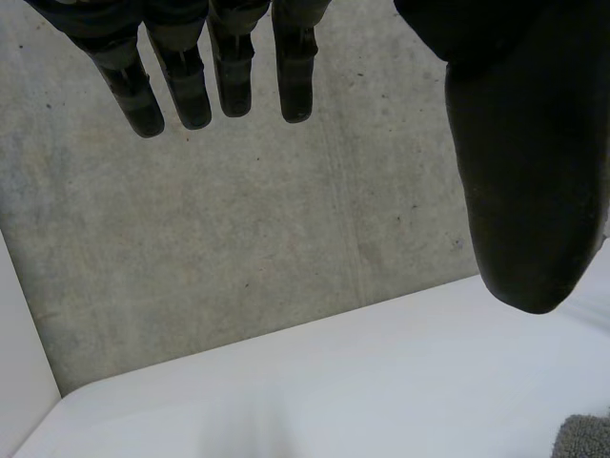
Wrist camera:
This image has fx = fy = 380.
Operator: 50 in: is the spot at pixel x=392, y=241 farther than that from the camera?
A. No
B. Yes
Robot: A
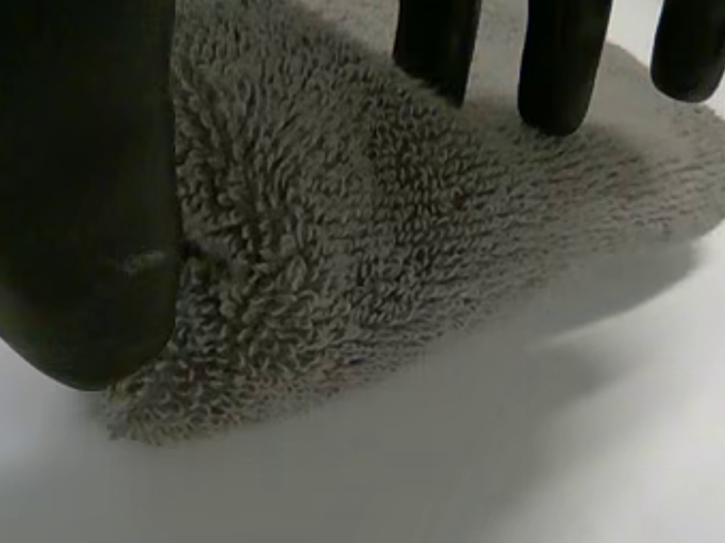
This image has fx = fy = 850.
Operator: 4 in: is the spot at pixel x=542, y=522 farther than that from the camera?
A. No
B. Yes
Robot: B
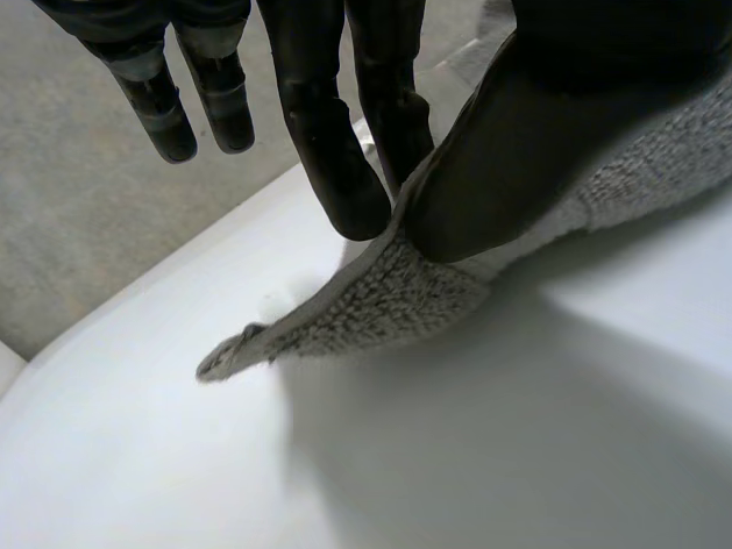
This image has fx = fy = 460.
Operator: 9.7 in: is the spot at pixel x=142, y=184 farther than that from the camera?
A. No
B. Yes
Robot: B
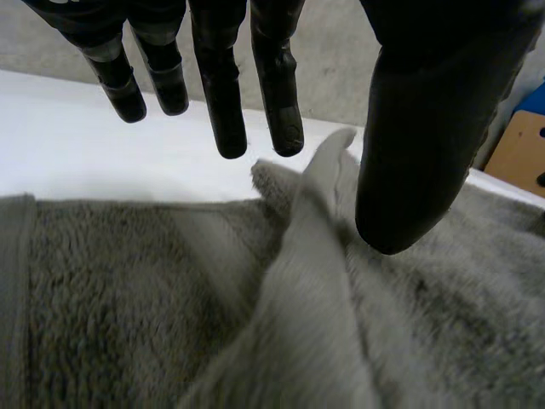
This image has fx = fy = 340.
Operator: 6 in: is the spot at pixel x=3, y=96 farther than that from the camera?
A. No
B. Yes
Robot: B
